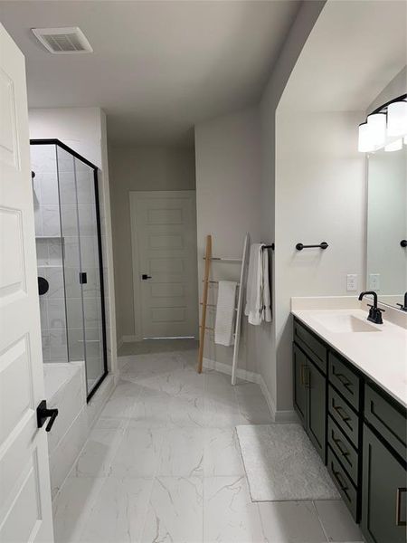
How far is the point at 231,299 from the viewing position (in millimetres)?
3535

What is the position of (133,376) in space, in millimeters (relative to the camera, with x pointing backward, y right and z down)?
(-3709, -746, 1112)

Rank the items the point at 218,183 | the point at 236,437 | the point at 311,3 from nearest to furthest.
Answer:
the point at 311,3
the point at 236,437
the point at 218,183

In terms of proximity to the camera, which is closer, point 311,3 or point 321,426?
point 311,3

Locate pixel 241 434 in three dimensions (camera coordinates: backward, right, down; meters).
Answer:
(-2.52, 0.28, 1.18)

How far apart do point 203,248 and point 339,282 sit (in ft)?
5.14

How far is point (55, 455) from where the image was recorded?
77.5 inches

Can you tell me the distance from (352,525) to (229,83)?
9.64 ft

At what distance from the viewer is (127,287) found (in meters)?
4.91

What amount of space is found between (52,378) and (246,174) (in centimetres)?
246

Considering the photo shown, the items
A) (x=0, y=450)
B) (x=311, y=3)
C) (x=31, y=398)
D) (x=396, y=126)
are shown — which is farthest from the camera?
(x=396, y=126)

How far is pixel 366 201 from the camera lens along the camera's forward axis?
2504 millimetres

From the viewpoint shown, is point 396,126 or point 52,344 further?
point 52,344

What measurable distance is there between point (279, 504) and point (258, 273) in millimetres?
1533

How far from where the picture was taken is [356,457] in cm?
155

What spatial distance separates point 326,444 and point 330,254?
1.28m

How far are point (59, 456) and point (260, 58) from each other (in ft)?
9.15

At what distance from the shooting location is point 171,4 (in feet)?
5.83

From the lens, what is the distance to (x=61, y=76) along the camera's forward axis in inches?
101

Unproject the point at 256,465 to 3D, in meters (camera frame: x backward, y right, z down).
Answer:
(-2.17, 0.33, 1.21)

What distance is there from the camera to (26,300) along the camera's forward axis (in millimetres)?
1084

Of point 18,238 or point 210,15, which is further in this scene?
point 210,15

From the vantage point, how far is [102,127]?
127 inches
